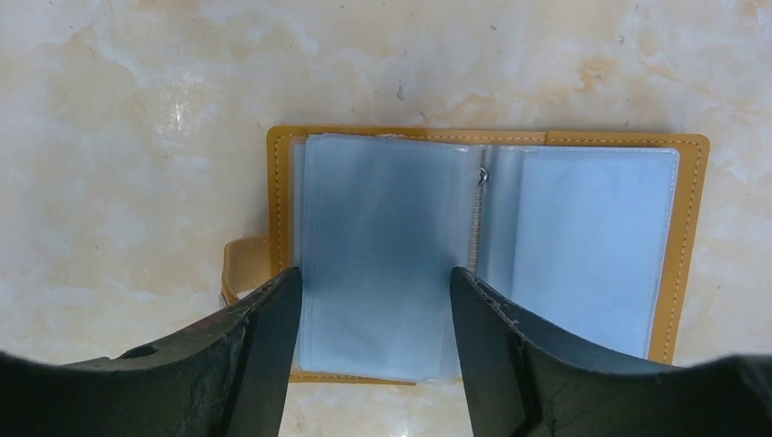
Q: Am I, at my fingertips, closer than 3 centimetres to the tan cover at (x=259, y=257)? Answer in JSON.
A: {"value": false}
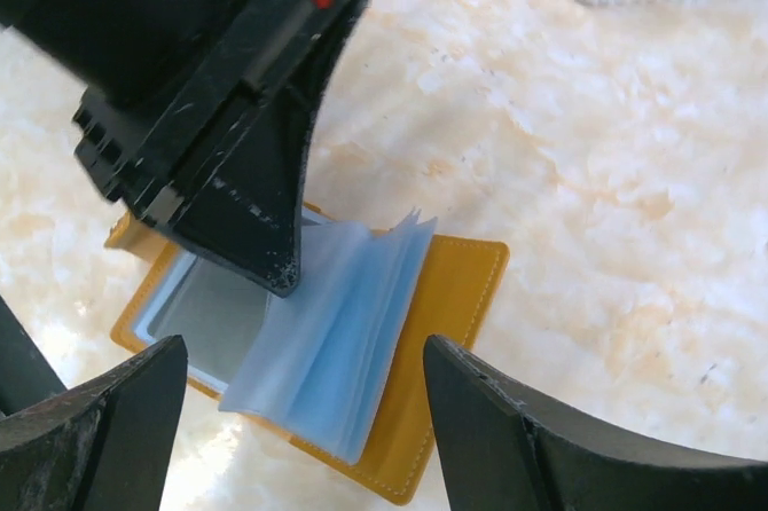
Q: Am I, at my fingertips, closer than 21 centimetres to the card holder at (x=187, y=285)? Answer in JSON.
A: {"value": true}
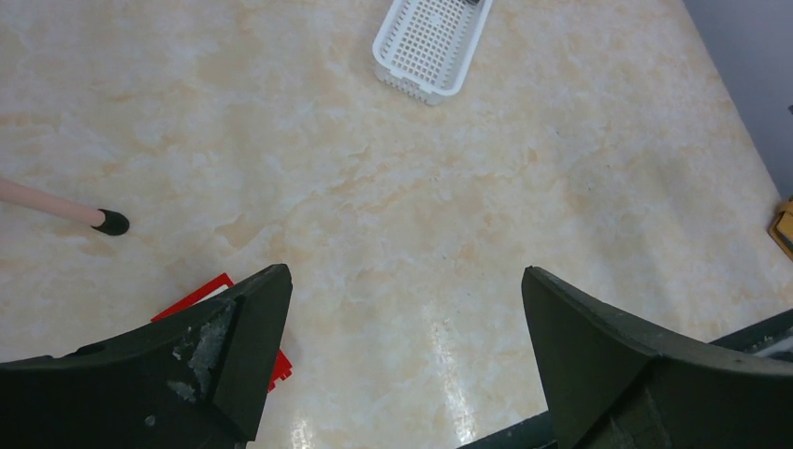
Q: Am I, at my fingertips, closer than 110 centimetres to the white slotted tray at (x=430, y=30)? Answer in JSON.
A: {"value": true}
